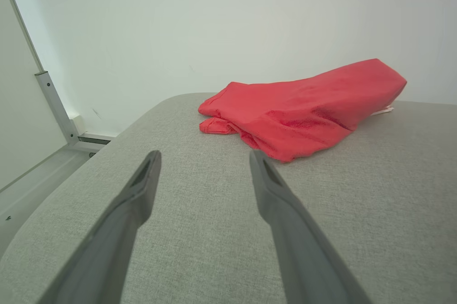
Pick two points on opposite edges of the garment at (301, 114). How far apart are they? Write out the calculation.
Real span ≈ 27.2 cm
Endpoints: (202, 131), (394, 99)
Span in the image = √((394 − 202)² + (131 − 99)²) = 195 px
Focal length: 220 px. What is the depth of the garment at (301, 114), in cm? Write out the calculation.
Depth = focal length × real span / span in the image = 220 × 27.2 / 195 = 30.7 cm
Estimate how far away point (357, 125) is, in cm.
30.7
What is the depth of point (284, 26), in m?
0.567
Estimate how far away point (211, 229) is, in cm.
22.1
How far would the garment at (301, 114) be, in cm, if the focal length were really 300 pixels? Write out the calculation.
Depth = focal length × real span / span in the image = 300 × 27.2 / 195 = 41.8 cm
